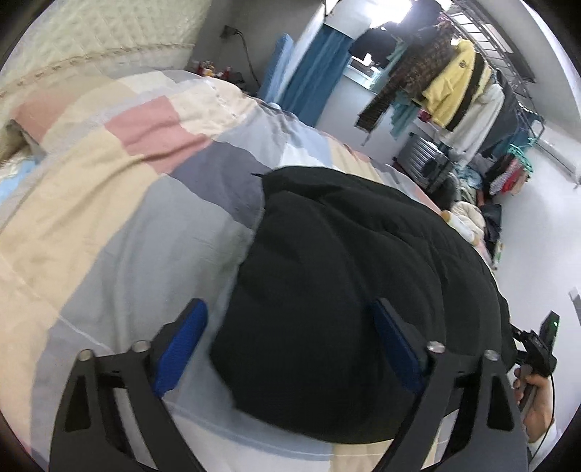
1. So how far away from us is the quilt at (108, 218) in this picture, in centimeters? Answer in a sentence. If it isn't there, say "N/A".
The camera's distance to the quilt at (108, 218) comes out to 19.3 cm.
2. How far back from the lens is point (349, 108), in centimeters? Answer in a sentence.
Looking through the camera, point (349, 108) is about 186.0 cm away.
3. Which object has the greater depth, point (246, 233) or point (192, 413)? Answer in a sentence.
Comparing point (246, 233) with point (192, 413), the object at greater depth is point (246, 233).
